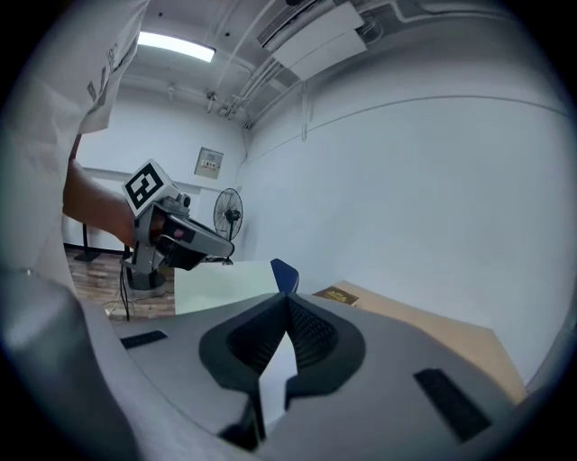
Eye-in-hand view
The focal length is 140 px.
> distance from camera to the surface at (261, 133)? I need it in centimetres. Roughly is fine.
It's about 224 cm away.
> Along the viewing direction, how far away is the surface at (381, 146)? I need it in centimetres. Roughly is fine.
76 cm from the camera.
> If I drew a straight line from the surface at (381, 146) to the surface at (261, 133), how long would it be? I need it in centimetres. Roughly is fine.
Around 223 cm.
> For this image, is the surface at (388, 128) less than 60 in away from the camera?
Yes.
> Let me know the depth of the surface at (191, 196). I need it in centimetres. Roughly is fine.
Somewhere near 221 cm.
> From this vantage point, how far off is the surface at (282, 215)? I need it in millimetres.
It's 1504 mm away.
